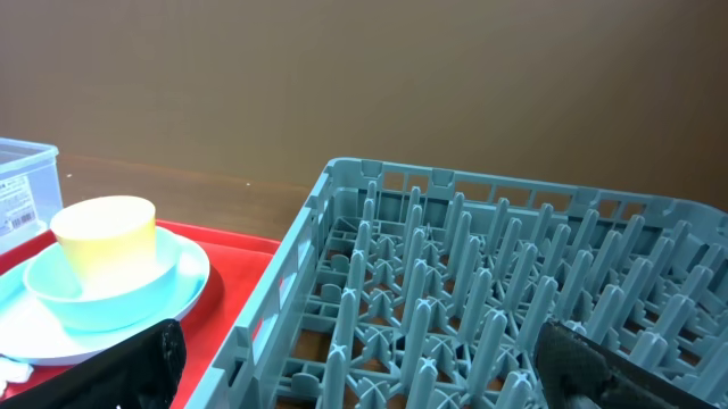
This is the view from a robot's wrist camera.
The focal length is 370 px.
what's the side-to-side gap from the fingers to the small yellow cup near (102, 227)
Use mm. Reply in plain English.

The arm's lateral step to align the jaws with the small yellow cup near (102, 227) is 218 mm left.

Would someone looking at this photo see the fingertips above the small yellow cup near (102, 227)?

No.

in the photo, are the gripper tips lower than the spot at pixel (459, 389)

No.

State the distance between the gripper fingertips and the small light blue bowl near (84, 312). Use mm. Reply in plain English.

The gap between the jaw tips and the small light blue bowl near (84, 312) is about 295 mm.

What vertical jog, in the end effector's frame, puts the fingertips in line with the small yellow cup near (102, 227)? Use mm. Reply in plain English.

For the arm to point straight at the small yellow cup near (102, 227), its up/down shift in the gripper's own frame is 75 mm down.

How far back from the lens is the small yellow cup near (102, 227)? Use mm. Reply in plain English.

Seen from the camera, the small yellow cup near (102, 227) lies at a depth of 308 mm.

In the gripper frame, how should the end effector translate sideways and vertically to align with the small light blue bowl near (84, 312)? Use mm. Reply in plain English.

In the tool frame, pointing the fingers straight at the small light blue bowl near (84, 312) calls for a shift of 218 mm left and 127 mm down.

